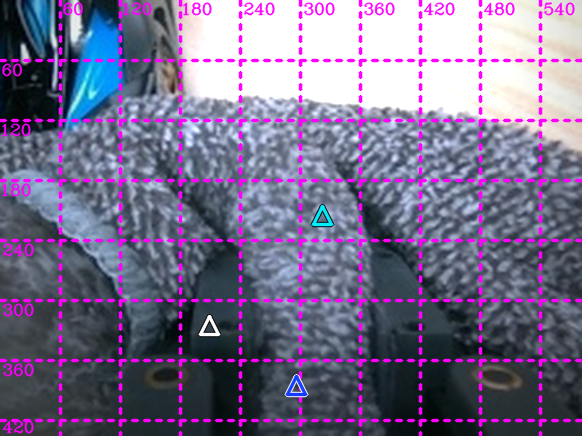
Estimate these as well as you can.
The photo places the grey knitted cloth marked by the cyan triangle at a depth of 3.2 inches.
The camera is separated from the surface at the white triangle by 2.7 inches.
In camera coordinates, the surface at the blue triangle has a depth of 2.8 inches.
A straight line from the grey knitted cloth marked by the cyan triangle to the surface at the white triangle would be 0.9 inches long.
